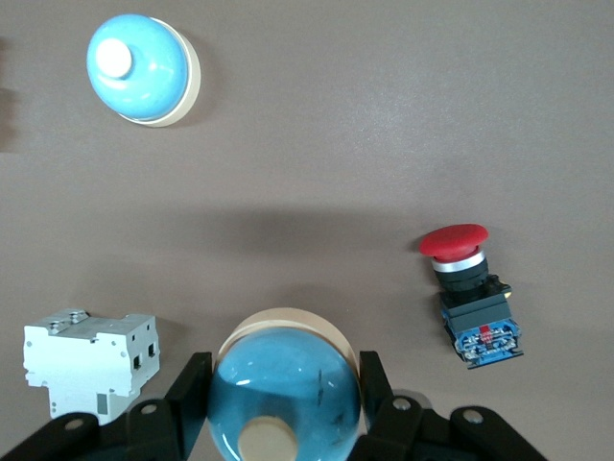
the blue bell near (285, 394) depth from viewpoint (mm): 126
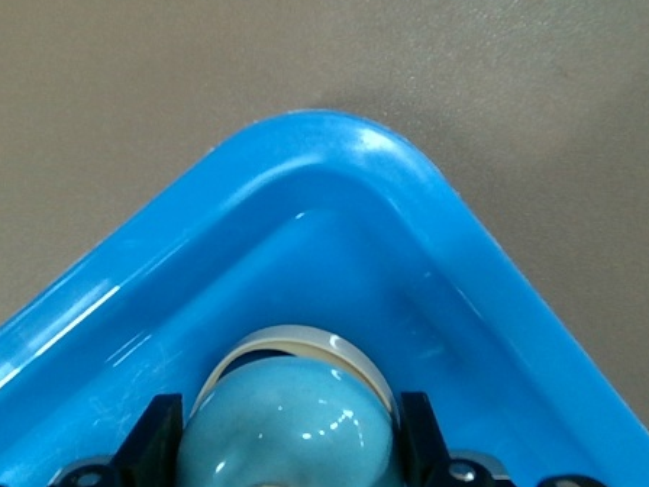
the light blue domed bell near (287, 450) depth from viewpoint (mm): 128
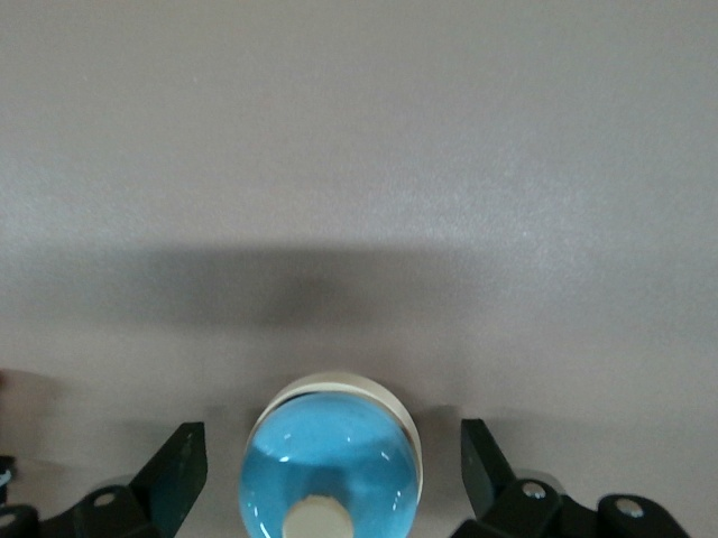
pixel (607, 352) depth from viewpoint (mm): 154
